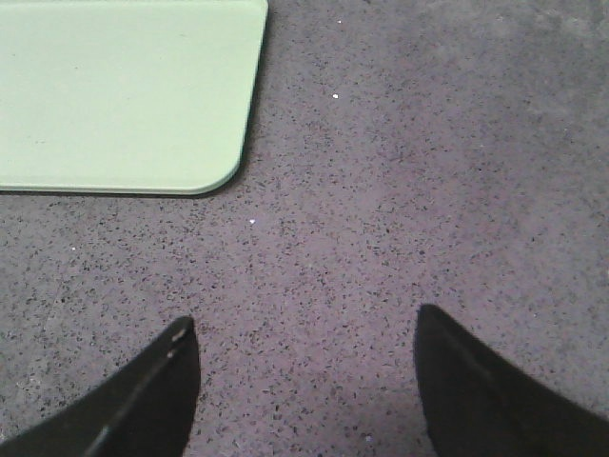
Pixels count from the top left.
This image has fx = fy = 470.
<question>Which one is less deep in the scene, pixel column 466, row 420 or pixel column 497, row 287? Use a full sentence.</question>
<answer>Of pixel column 466, row 420 and pixel column 497, row 287, nearest the camera position is pixel column 466, row 420.</answer>
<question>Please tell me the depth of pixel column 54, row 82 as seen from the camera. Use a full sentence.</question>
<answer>From where the picture was taken, pixel column 54, row 82 is about 42.0 centimetres away.</answer>
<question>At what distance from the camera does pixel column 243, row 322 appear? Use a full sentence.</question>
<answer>The photo places pixel column 243, row 322 at a depth of 28.4 centimetres.</answer>
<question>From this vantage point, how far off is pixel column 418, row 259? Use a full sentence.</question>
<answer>The distance from the camera to pixel column 418, row 259 is 30.3 centimetres.</answer>
